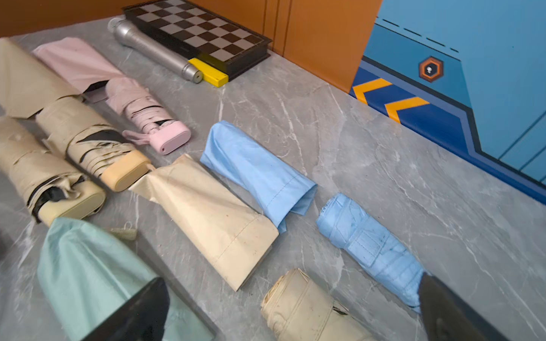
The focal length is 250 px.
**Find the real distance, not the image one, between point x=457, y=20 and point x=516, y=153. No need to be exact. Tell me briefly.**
Estimated: 10 inches.

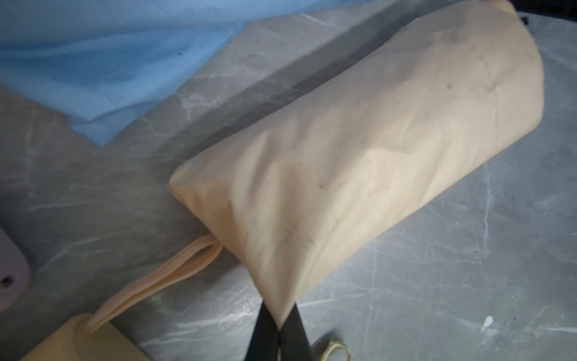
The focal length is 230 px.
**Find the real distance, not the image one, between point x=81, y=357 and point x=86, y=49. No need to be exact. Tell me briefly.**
Estimated: 4 inches.

